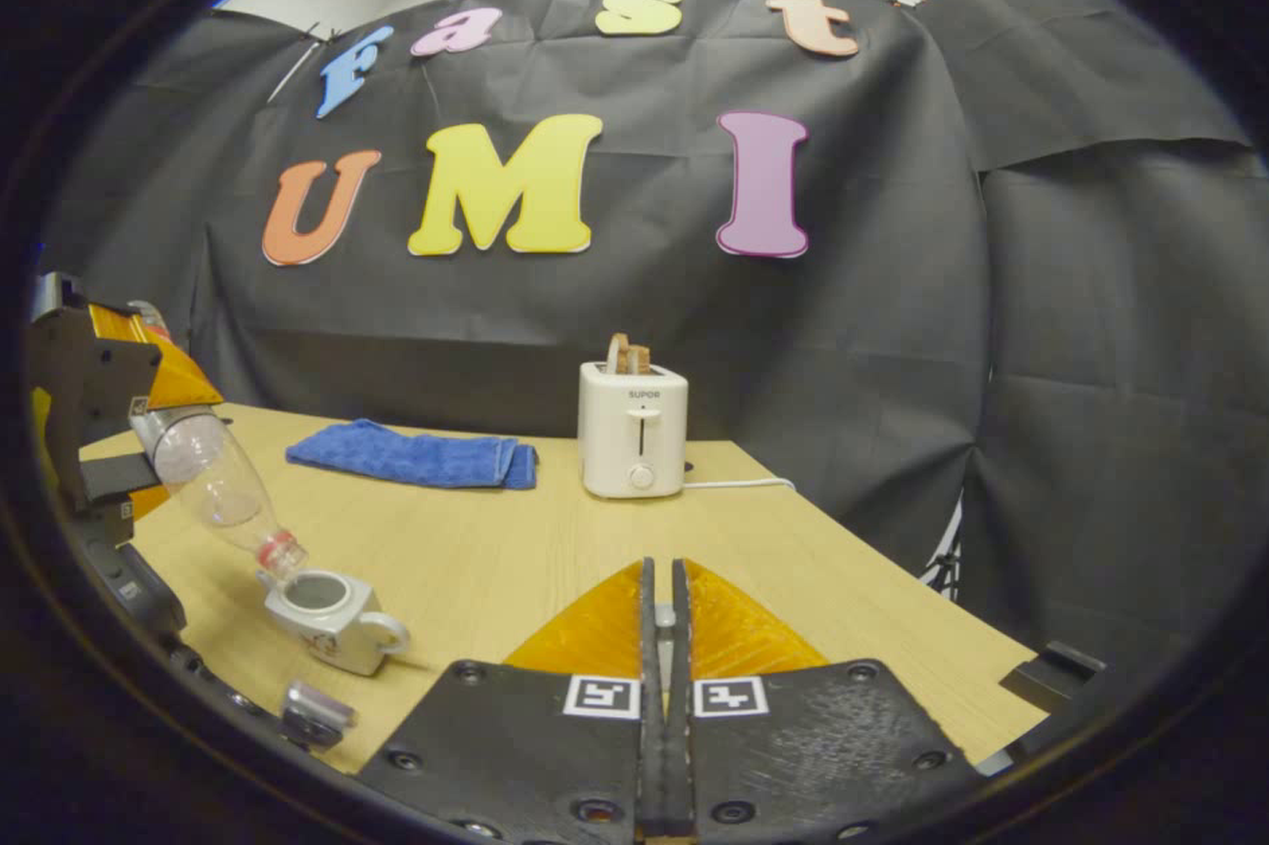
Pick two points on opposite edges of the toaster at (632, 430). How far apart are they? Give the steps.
Real size ~ 12.4 cm
Edges: (577, 428), (684, 432)
Size in the image = sqrt((684 - 577)**2 + (432 - 428)**2) = 107 px
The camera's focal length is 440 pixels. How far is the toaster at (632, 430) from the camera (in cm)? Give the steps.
Depth = focal length * real size / size in the image = 440 * 12.4 / 107 = 51.0 cm
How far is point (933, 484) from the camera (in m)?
0.652
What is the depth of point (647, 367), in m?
0.568
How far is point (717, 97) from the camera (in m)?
0.577
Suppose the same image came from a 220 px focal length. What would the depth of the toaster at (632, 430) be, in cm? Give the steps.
Depth = focal length * real size / size in the image = 220 * 12.4 / 107 = 25.5 cm
